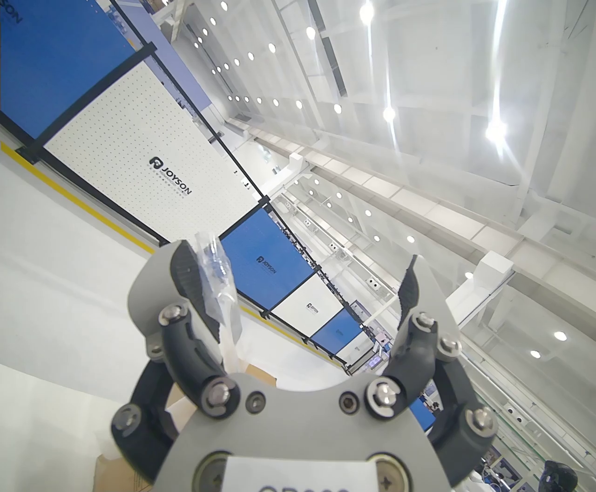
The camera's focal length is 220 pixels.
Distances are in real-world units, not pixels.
Find the distance between point (470, 19) and point (437, 122). Tell me briefly.
About 10.0 feet, straight-line.

Between point (392, 32) and point (127, 182), how far is it? Tell me briefly.
Somewhere around 29.5 feet.

Camera distance of point (470, 19)? Answer in a sentence.
The camera is 16.1 feet from point (470, 19).

Distance from point (471, 202) to point (382, 228)? Tell me briefly.
roughly 14.0 feet

Tell me the distance from the viewpoint to point (382, 228). Answer in a sentence.
It's about 39.1 feet away.

Determine the additional camera distance of point (437, 122) over point (127, 182). Tell me briefly.
About 19.1 feet further away.

Depth check: which is nearer the camera, point (471, 202) or point (392, 32)? Answer in a sentence.
Point (392, 32) is the nearer one.

